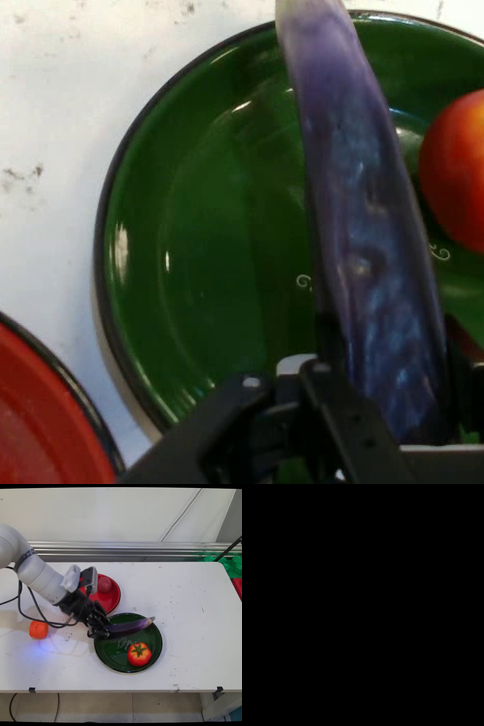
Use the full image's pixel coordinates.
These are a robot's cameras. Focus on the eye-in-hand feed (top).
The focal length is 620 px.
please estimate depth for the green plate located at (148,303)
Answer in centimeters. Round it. 25cm
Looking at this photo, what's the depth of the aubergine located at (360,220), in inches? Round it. 7in
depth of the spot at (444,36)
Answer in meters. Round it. 0.28m
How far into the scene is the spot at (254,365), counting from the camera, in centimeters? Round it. 26cm
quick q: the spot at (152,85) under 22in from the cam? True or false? True
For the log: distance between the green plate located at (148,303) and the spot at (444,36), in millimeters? 179mm
